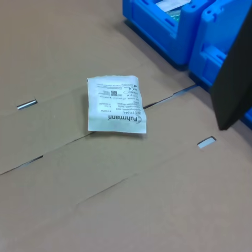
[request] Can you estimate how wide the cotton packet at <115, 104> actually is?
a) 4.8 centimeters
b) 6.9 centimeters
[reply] b)
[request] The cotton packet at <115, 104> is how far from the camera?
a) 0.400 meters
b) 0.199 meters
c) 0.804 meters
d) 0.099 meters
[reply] a)
